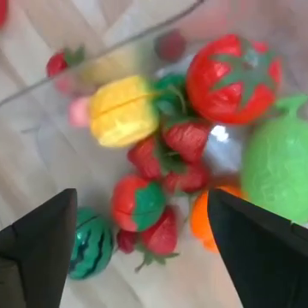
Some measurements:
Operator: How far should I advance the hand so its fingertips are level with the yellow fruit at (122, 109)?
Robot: 9.8 cm.
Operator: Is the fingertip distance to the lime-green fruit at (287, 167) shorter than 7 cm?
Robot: No.
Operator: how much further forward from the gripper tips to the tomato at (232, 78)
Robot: 6.7 cm.
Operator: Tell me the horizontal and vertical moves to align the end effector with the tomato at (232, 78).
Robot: 5.1 cm right, then 4.0 cm up.
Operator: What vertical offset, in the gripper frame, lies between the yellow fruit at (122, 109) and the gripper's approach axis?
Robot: 1.5 cm up.
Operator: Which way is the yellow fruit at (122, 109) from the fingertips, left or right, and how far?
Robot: 1.1 cm left.
